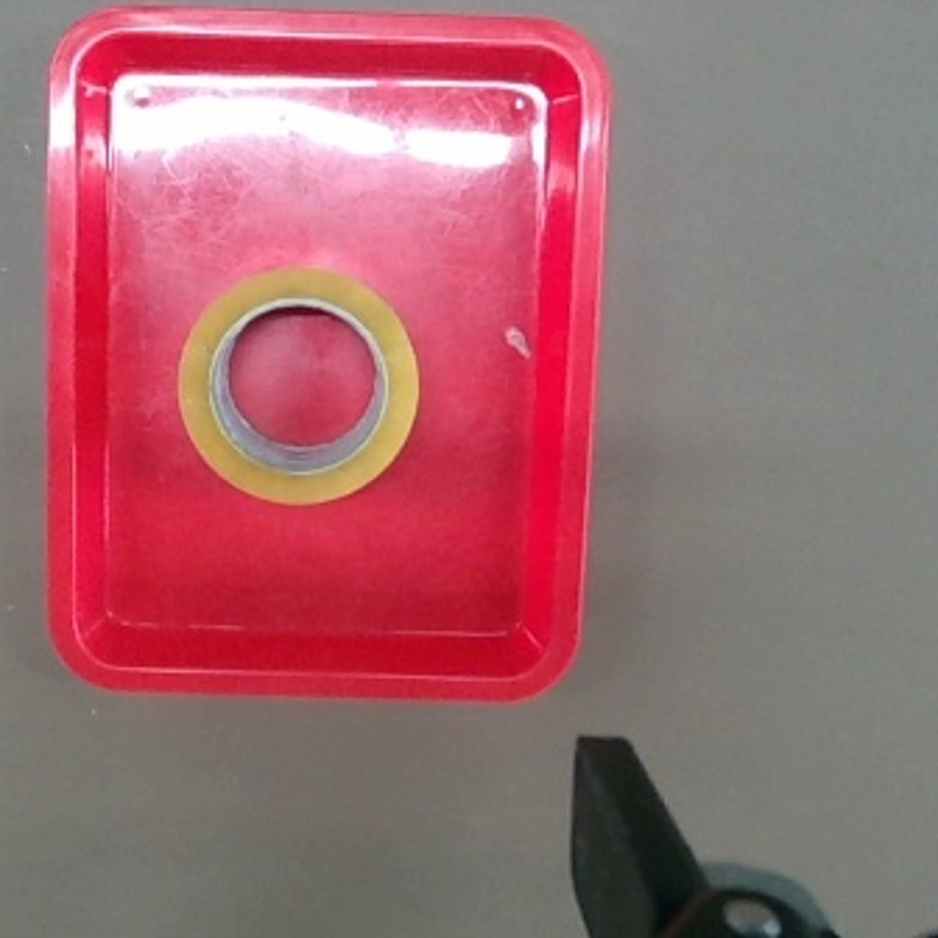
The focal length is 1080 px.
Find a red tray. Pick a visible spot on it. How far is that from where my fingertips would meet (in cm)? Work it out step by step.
Where the fingertips would meet: at (268, 763), depth ≈ 16.4 cm
Red tray: at (361, 171), depth ≈ 53.9 cm
Ahead = object depth − fingertip depth = 53.9 − 16.4 = 37.5 cm
Right of the fingertips ≈ 2.2 cm
Down from the fingertips ≈ -15.9 cm
Total distance = √(ahead² + right² + down²) = √(37.5² + 2.2² + (-15.9)²) = 40.8 cm
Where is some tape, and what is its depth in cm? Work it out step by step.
Position in the image: (291, 475)
Edge pixels: (180, 386), (417, 386)
Span in the image = 417 − 180 = 237 px
True span ≈ 11.0 cm
Distance from the camera = focal length × true span ÷ span in the image = 1080 × 11.0 ÷ 237 = 50.1 cm
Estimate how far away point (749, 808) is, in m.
0.576
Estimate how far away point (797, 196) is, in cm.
54.0
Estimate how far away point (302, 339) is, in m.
0.549
